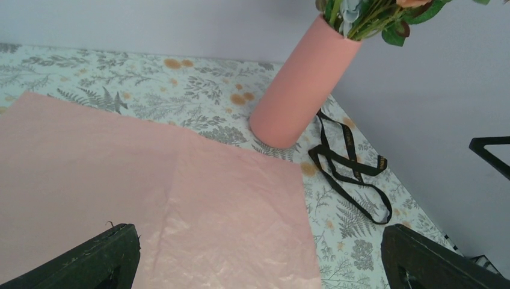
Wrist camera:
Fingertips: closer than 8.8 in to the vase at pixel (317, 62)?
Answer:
No.
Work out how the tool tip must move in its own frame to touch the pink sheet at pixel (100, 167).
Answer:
Left by 9.8 in, down by 5.2 in, forward by 10.8 in.
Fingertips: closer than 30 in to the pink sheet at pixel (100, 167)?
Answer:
Yes.
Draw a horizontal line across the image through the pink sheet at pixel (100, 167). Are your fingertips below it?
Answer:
Yes.
